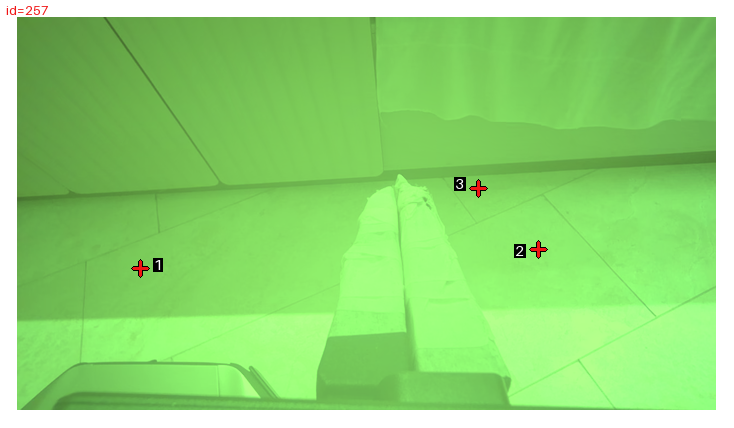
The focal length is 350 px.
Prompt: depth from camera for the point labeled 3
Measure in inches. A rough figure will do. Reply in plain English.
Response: The camera's distance to the point labeled 3 comes out to 35 in.

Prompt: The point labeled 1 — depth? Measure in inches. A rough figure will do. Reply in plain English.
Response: The point labeled 1 is at a depth of 34 in.

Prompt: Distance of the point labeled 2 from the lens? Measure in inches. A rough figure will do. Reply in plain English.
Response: Along the camera's viewing axis, the point labeled 2 is 31 in out.

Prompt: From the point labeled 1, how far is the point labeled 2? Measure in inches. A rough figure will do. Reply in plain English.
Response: From the point labeled 1 to the point labeled 2 it is 38 in.

